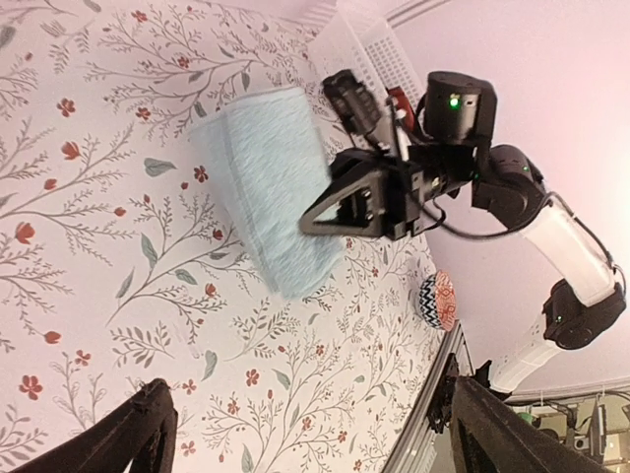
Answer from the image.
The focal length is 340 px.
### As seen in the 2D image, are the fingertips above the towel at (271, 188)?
no

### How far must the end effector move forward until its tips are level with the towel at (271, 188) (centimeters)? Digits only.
17

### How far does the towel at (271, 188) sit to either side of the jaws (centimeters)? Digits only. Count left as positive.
+3

